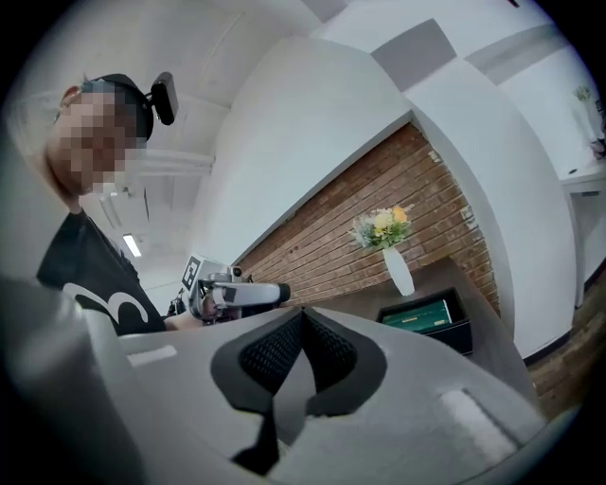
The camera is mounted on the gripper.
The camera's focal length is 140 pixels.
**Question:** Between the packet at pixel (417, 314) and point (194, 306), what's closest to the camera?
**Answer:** point (194, 306)

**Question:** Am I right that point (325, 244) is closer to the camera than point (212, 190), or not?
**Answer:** yes

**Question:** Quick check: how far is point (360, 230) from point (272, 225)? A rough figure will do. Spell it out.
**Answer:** seventy centimetres

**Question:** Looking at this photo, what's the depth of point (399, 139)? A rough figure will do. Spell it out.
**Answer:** fifty-six centimetres

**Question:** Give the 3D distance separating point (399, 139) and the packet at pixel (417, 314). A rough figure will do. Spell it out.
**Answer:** seventy-eight centimetres

